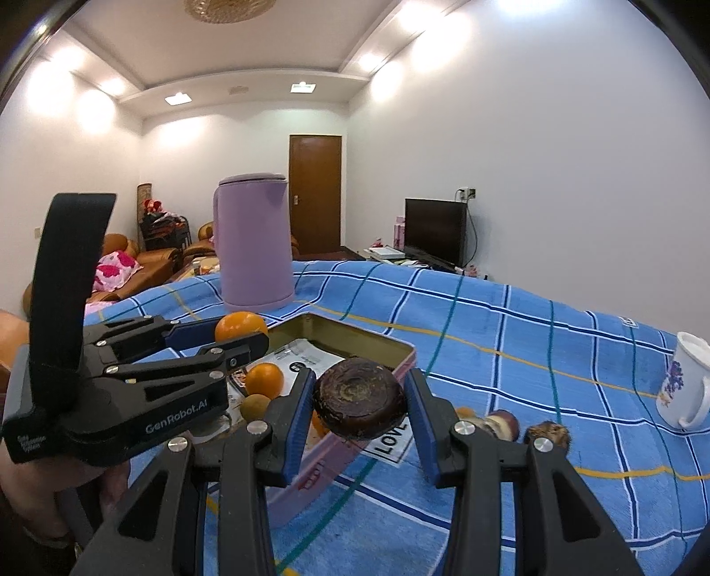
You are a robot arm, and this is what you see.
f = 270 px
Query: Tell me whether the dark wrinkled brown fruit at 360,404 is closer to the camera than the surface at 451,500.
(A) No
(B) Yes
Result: B
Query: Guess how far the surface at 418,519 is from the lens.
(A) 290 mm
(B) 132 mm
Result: B
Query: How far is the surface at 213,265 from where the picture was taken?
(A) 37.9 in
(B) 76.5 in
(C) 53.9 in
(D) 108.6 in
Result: B
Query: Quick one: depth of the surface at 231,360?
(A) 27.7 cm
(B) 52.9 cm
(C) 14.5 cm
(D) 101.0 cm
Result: C
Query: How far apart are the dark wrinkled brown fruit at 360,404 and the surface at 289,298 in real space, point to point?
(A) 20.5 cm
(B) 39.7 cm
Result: B
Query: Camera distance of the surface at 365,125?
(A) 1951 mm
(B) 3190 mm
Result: B
